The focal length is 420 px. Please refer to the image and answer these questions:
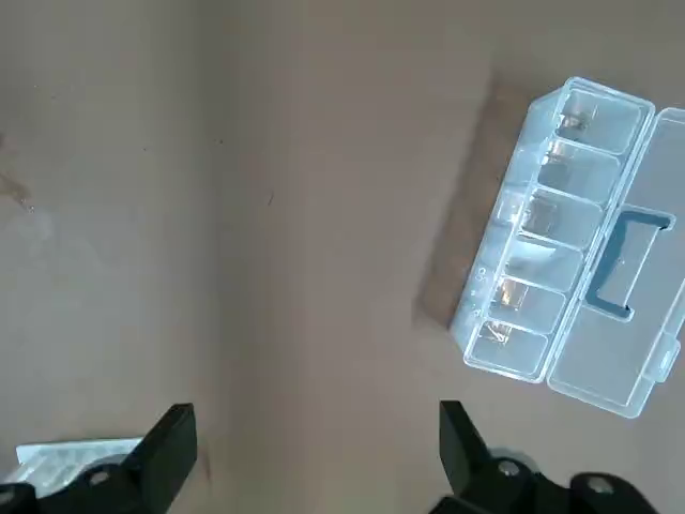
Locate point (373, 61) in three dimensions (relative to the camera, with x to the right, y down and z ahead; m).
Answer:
(0.038, -0.257, 0.537)

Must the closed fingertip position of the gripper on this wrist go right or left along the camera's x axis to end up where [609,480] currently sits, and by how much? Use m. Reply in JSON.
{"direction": "right", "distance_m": 0.066}

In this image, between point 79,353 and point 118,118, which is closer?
point 118,118

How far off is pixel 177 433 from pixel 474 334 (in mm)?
444

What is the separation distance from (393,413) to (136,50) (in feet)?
2.036

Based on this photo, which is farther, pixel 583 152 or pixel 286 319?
pixel 286 319

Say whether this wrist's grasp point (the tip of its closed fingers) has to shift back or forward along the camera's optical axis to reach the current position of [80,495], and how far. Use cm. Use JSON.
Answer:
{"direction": "back", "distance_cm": 6.6}

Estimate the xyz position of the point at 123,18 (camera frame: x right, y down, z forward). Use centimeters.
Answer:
(-28.0, -30.5, 52.3)

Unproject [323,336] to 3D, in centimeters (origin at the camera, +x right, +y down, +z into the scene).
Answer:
(-2.9, 11.4, 60.8)

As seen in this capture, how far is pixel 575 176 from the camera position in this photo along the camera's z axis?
1.801ft

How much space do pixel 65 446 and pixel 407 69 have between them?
0.747m

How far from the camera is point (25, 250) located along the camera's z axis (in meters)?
0.577

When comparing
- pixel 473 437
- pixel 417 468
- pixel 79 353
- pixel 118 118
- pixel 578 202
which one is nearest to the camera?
pixel 473 437

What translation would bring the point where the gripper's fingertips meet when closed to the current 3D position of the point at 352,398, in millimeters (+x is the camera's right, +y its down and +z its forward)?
(22, 158, 473)

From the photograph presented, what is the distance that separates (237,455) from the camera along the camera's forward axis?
25.34 inches

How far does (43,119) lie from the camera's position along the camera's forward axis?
0.545 meters

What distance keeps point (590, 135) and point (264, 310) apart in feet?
1.630

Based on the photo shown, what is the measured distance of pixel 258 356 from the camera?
61.3 centimetres

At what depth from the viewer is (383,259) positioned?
0.588m

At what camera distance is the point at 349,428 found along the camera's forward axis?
63.8 centimetres

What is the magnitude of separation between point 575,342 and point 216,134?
0.561 meters

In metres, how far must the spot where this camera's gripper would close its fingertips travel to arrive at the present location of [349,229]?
0.434

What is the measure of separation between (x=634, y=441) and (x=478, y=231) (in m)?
0.429

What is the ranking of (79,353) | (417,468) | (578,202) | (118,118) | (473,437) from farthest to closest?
(417,468), (79,353), (118,118), (578,202), (473,437)

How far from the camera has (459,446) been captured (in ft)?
0.364

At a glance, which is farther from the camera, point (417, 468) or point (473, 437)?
point (417, 468)

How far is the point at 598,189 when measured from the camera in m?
0.501
